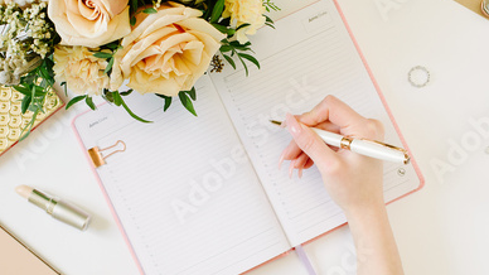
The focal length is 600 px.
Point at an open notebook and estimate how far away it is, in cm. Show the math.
Location: (232, 159)
Opposite edges: (131, 245), (358, 56)
Size in pixels = √((358 − 131)² + (245 − 56)²) = 295 px
Real size ≈ 30.1 cm
Depth = focal length × real size / size in pixels = 600 × 30.1 / 295 = 61.2 cm
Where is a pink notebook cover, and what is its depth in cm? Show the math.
Location: (284, 254)
Opposite edges: (125, 236), (390, 110)
Size in pixels = √((390 − 125)² + (236 − 110)²) = 293 px
Real size ≈ 29.9 cm
Depth = focal length × real size / size in pixels = 600 × 29.9 / 293 = 61.2 cm
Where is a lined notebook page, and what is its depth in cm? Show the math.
Location: (295, 90)
Opposite edges: (293, 14), (315, 236)
Size in pixels = √((315 − 293)² + (236 − 14)²) = 223 px
Real size ≈ 23.0 cm
Depth = focal length × real size / size in pixels = 600 × 23.0 / 223 = 61.9 cm
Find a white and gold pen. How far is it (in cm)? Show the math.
Location: (361, 145)
Opposite edges: (270, 121), (408, 159)
Size in pixels = √((408 − 270)² + (159 − 121)²) = 143 px
Real size ≈ 12.8 cm
Depth = focal length × real size / size in pixels = 600 × 12.8 / 143 = 53.7 cm
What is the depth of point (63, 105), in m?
0.62
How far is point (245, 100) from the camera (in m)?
0.62
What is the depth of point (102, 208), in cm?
62.2
